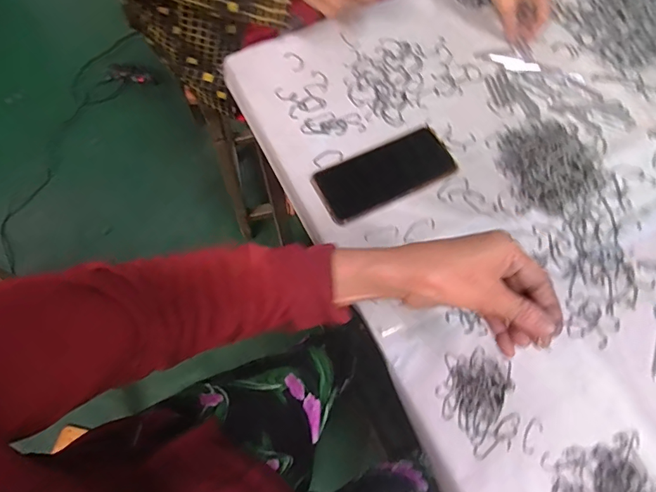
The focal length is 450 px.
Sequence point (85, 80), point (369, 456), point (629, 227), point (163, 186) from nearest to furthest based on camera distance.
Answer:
point (629, 227) < point (369, 456) < point (163, 186) < point (85, 80)

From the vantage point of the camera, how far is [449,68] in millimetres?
630

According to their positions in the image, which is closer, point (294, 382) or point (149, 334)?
point (149, 334)

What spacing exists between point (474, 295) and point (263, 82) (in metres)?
0.439

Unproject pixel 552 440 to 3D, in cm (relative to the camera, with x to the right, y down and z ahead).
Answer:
(22.0, 19.1, 44.1)

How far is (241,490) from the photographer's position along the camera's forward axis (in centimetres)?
38.4

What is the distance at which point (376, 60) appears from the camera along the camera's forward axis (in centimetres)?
63.8

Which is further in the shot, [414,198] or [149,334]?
[414,198]

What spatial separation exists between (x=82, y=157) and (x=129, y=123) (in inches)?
7.77

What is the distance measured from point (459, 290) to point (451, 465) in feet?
0.726

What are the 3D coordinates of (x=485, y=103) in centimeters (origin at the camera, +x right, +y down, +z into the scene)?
(21.2, -19.2, 60.4)

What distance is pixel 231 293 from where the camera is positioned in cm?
33.8

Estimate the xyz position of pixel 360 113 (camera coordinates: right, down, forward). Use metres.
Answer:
(0.044, -0.175, 0.598)

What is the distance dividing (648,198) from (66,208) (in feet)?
5.272

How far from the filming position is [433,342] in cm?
47.8

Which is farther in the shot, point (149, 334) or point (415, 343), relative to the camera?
point (415, 343)

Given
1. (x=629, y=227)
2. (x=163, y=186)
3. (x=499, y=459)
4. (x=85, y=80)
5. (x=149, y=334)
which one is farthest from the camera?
(x=85, y=80)

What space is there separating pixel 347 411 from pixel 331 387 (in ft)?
1.737

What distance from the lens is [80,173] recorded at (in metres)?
1.535

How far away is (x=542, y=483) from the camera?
427 mm

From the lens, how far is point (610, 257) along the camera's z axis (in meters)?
0.516

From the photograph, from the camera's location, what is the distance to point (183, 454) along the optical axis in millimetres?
388

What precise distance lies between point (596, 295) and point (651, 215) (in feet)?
0.431
